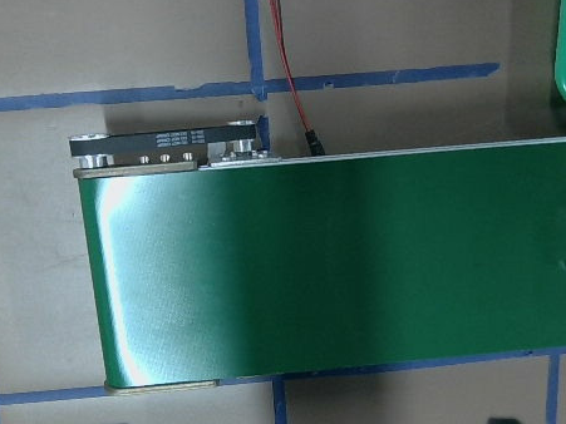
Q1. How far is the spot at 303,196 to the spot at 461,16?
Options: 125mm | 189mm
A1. 189mm

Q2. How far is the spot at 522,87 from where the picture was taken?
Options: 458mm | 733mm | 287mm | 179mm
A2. 458mm

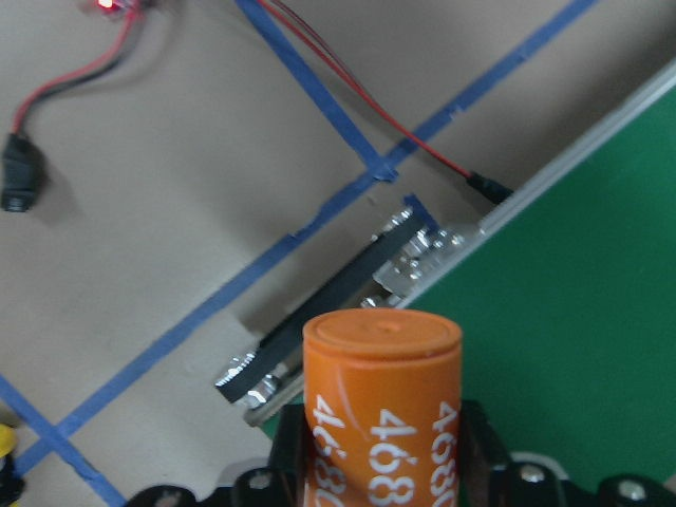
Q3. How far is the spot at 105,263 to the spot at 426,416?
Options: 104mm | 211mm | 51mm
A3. 211mm

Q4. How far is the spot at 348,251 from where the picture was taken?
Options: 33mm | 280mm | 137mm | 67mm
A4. 280mm

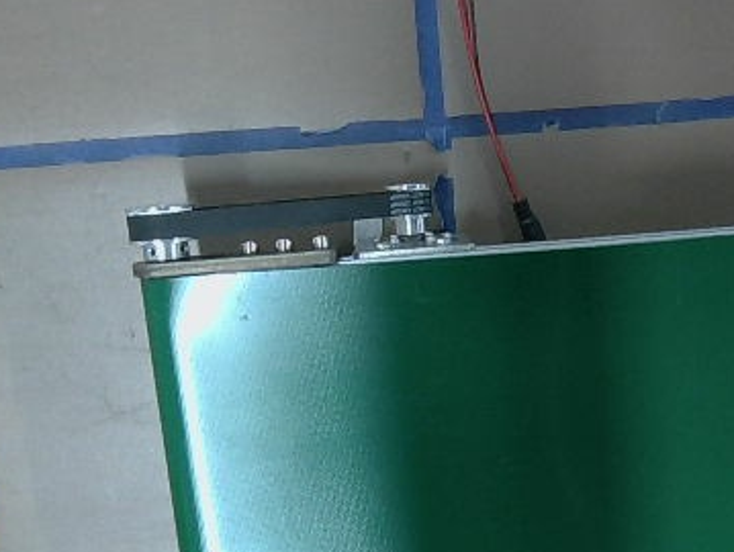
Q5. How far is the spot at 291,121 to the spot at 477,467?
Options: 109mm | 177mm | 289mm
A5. 177mm

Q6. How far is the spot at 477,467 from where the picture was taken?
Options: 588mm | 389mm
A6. 389mm

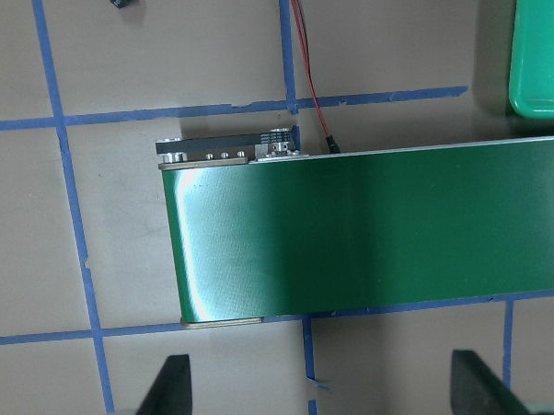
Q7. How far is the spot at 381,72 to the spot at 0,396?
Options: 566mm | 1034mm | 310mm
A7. 566mm

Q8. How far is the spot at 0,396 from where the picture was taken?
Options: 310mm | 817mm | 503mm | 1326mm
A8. 503mm

